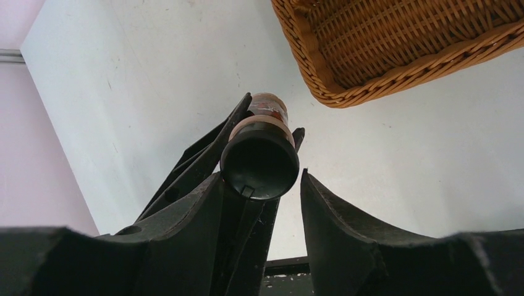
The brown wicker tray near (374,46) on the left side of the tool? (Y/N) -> N
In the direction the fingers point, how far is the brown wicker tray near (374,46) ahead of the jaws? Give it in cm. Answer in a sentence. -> The approach depth from the fingertips to the brown wicker tray near (374,46) is about 19.1cm.
